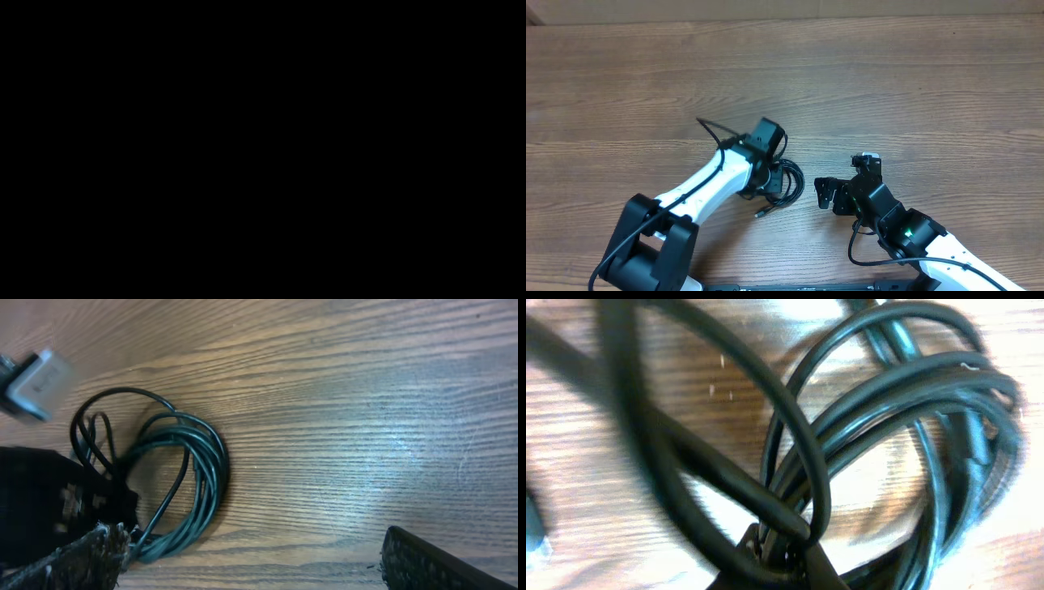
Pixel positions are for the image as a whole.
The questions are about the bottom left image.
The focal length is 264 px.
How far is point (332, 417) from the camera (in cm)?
18.3
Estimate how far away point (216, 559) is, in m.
0.20
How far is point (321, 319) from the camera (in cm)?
20.1
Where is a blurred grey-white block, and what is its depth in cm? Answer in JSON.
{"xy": [37, 383], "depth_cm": 15.6}
